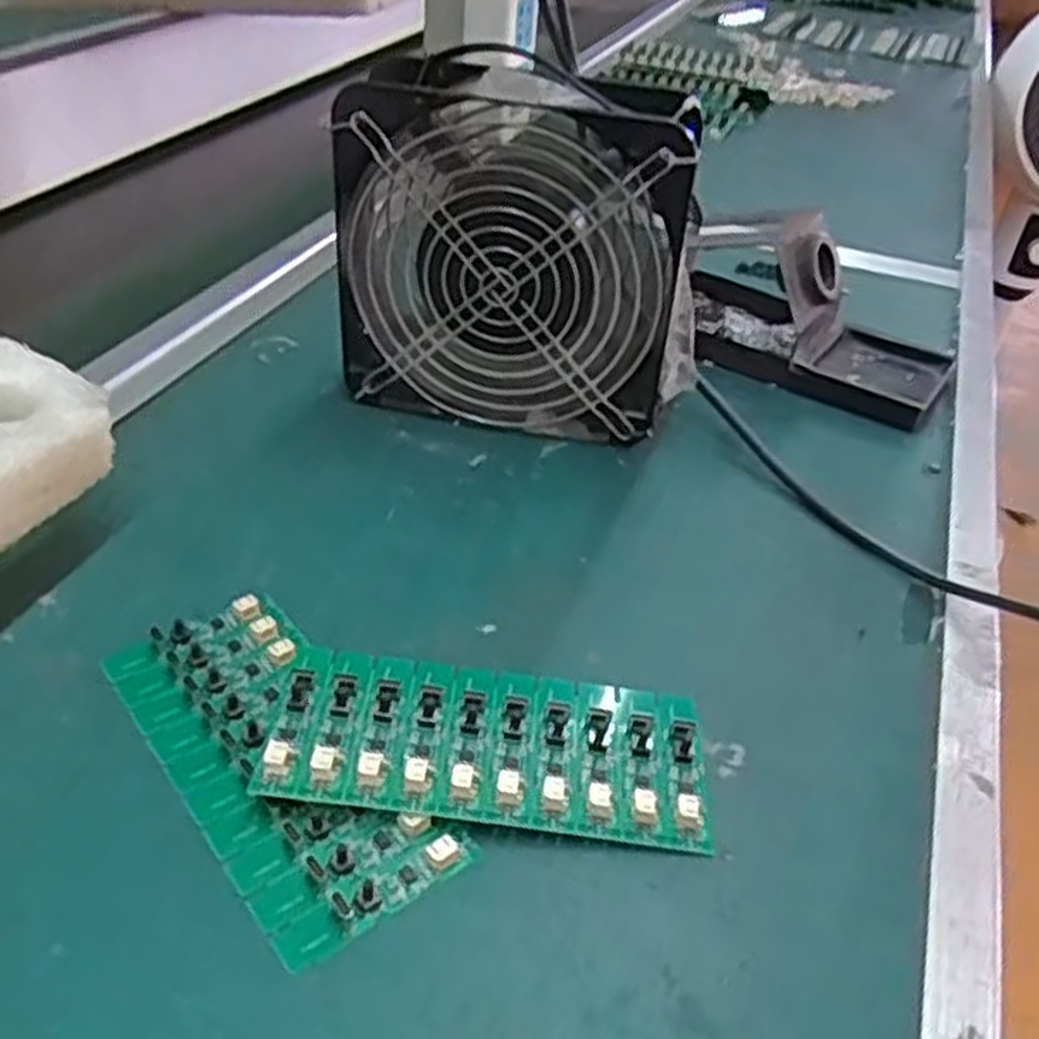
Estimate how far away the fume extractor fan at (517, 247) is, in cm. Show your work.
Endpoints: (515, 67), (515, 430)
Actual size: about 16.6 cm
Apparent size = 430 - 67 = 363 px
Focal length: about 1000 px
Distance from the camera = focal length * actual size / apparent size = 1000 * 16.6 / 363 = 45.7 cm
